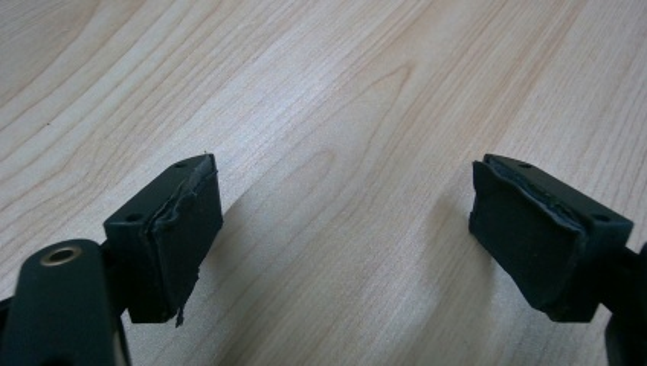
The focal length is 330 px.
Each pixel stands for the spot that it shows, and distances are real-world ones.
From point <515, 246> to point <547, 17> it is 12 cm.
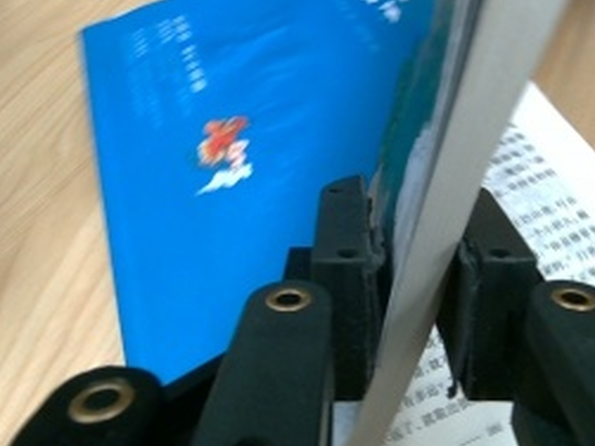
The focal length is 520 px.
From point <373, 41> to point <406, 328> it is 15 cm.
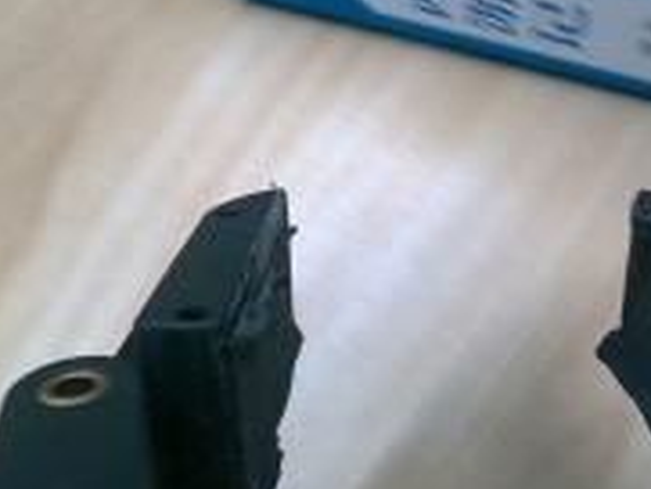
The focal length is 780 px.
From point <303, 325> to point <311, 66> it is 6 cm.
